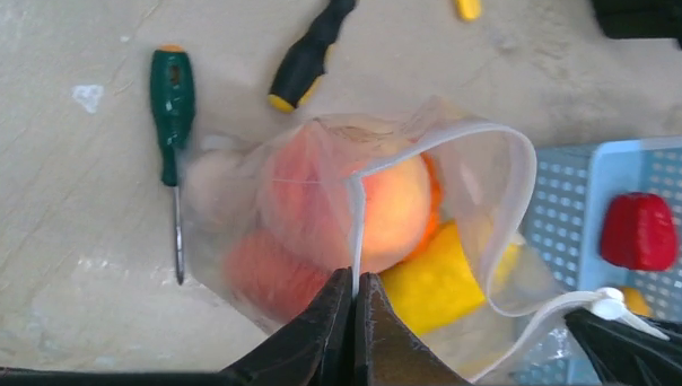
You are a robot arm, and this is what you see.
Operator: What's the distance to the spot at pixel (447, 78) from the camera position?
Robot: approx. 16.7 inches
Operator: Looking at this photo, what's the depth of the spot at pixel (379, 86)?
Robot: approx. 15.6 inches
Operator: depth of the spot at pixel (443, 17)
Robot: approx. 16.1 inches
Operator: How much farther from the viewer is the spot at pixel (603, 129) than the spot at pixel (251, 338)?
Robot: approx. 5.4 inches
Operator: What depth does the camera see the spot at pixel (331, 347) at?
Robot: approx. 3.4 inches
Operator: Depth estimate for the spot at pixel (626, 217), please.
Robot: approx. 20.5 inches
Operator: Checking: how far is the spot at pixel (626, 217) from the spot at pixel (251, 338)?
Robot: approx. 16.6 inches
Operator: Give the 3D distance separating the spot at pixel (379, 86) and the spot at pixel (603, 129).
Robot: approx. 11.7 inches
